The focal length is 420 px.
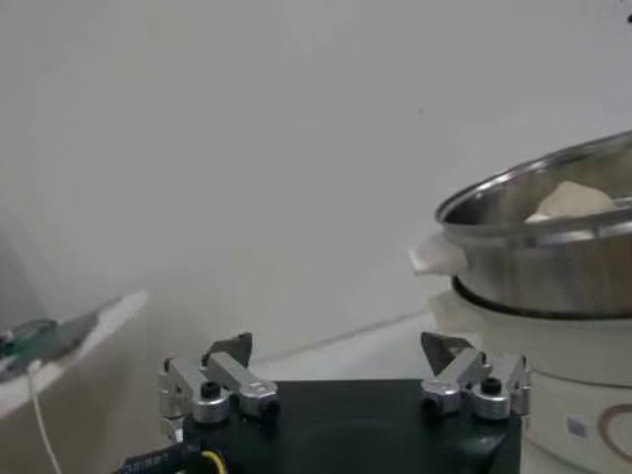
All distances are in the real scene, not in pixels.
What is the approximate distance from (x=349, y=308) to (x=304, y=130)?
1.041 ft

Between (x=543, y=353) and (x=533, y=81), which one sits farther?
(x=533, y=81)

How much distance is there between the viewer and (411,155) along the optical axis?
2.276 ft

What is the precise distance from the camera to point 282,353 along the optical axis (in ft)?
2.565

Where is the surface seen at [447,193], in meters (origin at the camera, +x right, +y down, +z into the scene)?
(0.218, -0.071, 0.702)

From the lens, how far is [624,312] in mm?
265

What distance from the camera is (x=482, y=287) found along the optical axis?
35.4cm

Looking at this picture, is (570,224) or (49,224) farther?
(49,224)

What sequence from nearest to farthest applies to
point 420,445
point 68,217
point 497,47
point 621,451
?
point 420,445 < point 621,451 < point 497,47 < point 68,217

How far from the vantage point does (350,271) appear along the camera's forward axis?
29.21 inches

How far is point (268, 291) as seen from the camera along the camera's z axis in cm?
76.1

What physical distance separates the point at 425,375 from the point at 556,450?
222 millimetres

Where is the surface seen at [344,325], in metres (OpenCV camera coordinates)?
(0.051, 0.159, 0.762)

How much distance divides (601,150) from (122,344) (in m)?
0.822

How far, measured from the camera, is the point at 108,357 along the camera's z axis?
2.664 ft

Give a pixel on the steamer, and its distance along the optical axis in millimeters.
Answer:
(595, 259), 264 millimeters

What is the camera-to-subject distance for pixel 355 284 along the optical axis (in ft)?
2.446

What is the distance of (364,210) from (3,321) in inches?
28.74
